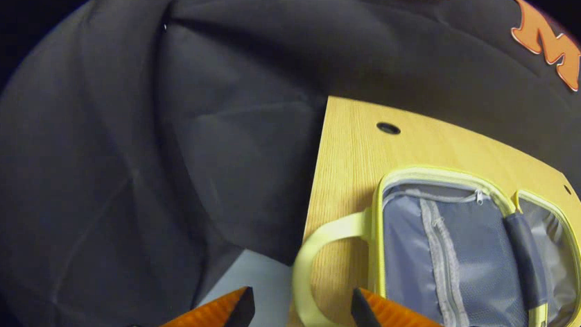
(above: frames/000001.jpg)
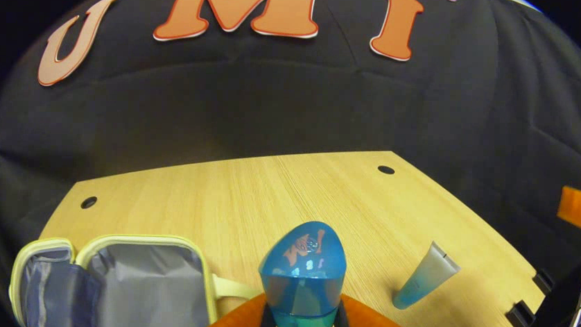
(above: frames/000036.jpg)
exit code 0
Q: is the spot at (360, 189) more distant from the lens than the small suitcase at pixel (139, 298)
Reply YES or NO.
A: YES
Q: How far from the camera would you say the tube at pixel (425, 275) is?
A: The tube at pixel (425, 275) lies at roughly 0.186 meters from the camera.
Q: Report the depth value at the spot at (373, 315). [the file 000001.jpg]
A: The range from the camera to the spot at (373, 315) is 0.083 meters.
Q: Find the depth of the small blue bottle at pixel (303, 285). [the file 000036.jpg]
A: The small blue bottle at pixel (303, 285) lies at roughly 0.084 meters from the camera.
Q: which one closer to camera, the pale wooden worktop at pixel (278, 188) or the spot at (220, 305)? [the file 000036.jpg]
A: From the camera's viewpoint, the closer of the pale wooden worktop at pixel (278, 188) and the spot at (220, 305) is the spot at (220, 305).
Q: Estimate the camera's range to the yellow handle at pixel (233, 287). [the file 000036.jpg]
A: Measured from the camera, the yellow handle at pixel (233, 287) is 0.238 meters away.
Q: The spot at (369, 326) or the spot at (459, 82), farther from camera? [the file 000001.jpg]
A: Looking at the spot at (369, 326) and the spot at (459, 82), the one further back is the spot at (459, 82).
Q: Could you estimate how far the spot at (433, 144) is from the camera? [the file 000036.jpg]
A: Along the camera's viewing axis, the spot at (433, 144) is 0.683 meters out.
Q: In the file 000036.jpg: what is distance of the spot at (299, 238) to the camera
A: Along the camera's viewing axis, the spot at (299, 238) is 0.104 meters out.
